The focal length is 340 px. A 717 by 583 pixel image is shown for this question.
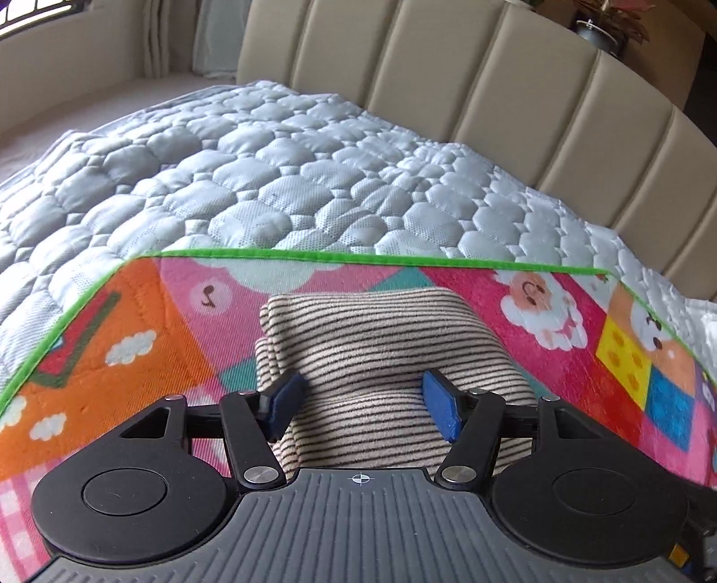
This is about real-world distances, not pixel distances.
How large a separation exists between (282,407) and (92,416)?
5.39 inches

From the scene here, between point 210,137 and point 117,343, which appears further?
point 210,137

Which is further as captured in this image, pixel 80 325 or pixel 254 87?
pixel 254 87

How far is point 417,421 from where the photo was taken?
11.7 centimetres

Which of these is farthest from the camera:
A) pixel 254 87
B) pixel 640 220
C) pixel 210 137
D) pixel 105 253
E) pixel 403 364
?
pixel 254 87

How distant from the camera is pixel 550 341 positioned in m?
0.279

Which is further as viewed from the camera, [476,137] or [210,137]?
[476,137]

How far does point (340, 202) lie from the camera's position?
34.2 centimetres

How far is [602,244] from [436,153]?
1.115ft

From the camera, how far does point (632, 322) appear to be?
13.63 inches

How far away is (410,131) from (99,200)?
0.532m

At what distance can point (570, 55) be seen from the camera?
0.383m

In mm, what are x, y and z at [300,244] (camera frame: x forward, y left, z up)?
(287, 51, 45)

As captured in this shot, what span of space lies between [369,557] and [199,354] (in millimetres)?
179

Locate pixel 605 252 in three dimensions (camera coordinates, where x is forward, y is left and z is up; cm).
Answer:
(46.5, -42.5, 7.6)

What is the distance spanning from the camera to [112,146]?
0.308m

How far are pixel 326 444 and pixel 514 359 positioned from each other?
197 mm

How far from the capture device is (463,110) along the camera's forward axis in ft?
1.742

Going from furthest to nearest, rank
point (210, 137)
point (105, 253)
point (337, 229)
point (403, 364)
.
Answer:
1. point (210, 137)
2. point (337, 229)
3. point (105, 253)
4. point (403, 364)

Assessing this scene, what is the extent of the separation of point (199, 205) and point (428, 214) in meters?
0.249

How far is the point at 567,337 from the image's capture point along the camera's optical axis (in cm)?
29.0

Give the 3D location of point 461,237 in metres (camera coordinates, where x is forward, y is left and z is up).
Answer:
(0.368, -0.116, 0.068)

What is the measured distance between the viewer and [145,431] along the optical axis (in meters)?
0.077
